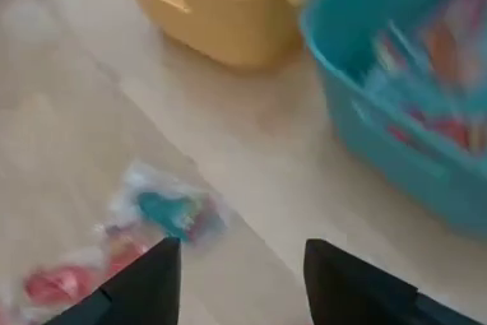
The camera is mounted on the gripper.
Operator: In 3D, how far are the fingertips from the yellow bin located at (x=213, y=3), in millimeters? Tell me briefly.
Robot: Something like 152mm.
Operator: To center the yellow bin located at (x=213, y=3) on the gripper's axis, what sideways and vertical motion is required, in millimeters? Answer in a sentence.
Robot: It's 6mm left and 67mm up.
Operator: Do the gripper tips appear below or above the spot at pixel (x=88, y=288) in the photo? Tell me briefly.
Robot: In the photo, the gripper tips are above the spot at pixel (x=88, y=288).
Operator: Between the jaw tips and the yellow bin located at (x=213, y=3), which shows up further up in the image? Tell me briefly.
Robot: The yellow bin located at (x=213, y=3) is further up in the image.
